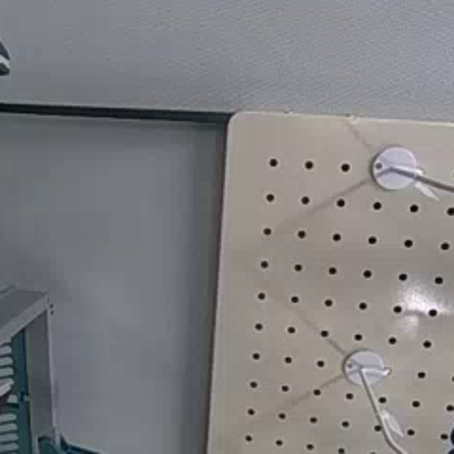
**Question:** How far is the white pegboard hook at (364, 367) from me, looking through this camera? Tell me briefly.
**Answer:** Roughly 360 millimetres.

